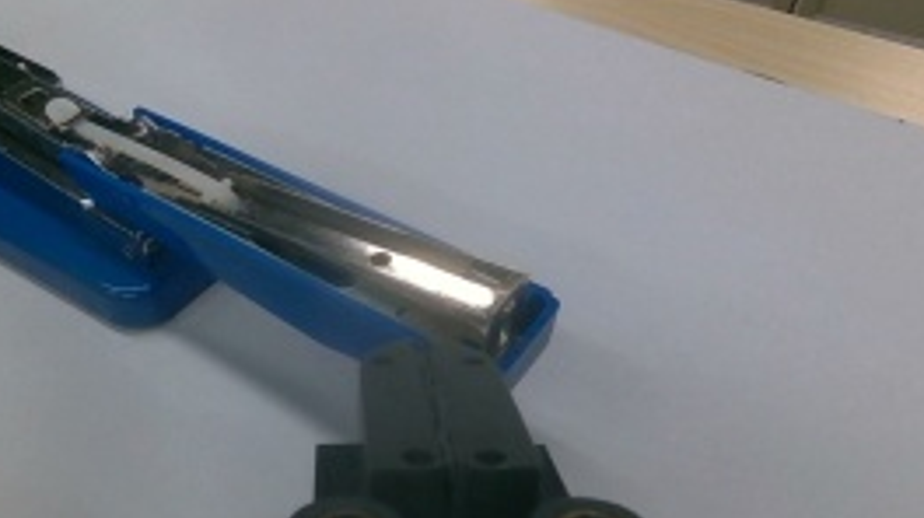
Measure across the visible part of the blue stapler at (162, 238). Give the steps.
Actual size ≈ 4.6 cm
Edges: (123, 324), (208, 140)
Size in pixels = √((208 − 123)² + (324 − 140)²) = 203 px
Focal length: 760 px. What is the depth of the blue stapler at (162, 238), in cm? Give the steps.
Distance from the camera = focal length × actual size / size in pixels = 760 × 4.6 / 203 = 17.2 cm
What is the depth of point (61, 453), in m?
0.156
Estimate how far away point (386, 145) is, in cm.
22.6
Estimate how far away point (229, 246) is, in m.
0.154
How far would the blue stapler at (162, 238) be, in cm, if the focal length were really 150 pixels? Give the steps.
Distance from the camera = focal length × actual size / size in pixels = 150 × 4.6 / 203 = 3.4 cm
